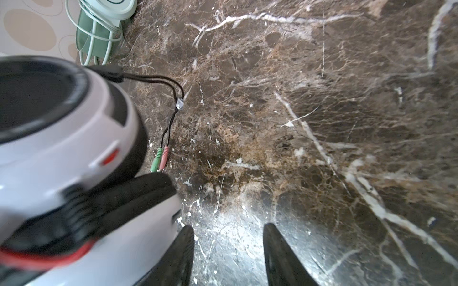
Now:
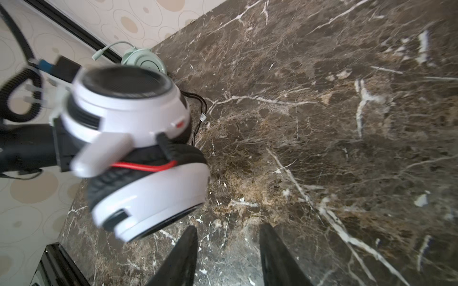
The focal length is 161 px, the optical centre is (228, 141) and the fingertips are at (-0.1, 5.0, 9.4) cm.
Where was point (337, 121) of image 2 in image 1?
[391, 45]
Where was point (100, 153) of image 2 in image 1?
out of view
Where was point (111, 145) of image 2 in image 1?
out of view
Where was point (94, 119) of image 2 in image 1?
out of view
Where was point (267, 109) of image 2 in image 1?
[277, 34]
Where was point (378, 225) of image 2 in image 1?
[436, 199]
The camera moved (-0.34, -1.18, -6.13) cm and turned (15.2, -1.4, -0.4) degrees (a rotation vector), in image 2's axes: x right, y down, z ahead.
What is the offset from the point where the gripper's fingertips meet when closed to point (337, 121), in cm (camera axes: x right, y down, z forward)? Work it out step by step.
Same point in image 1: (391, 45)
Lens distortion: small
Without the rotation = (391, 45) rotated by (-15.2, 1.4, 0.4) degrees = (381, 96)
Disparity in x = 381 − 337 = 44 px
Pixels from centre = 381 − 228 = 153 px
Depth = (focal length × move right − pixels from centre × move ahead) / disparity = (161 × (-0.34) − 153 × (-6.13)) / 44 = (-54.74 − (-937.89)) / 44 = 883.15 / 44 = 20.1 cm
Right of the camera ≈ 13.6 cm
Down from the camera ≈ -2.3 cm
Offset = (right, down, depth) − fingertips = (13.6, -2.3, 20.1) − (-0.1, 5.0, 9.4) = (13.7, -7.3, 10.7) cm
Between the fingers? no
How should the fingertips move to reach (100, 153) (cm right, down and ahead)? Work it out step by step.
Same point in image 1: out of view, so can't triangulate
Depth by eye ≈ 10.2 cm
Right of the camera = (x − centre x) × depth / focal length = (100 − 228) × 10.2 / 161 = -8.1 cm
Down from the camera = (y − centre y) × depth / focal length = (153 − 141) × 10.2 / 161 = 0.8 cm
Offset = (right, down, depth) − fingertips = (-8.1, 0.8, 10.2) − (-0.1, 5.0, 9.4) = (-8.0, -4.2, 0.8) cm
Between the fingers? no
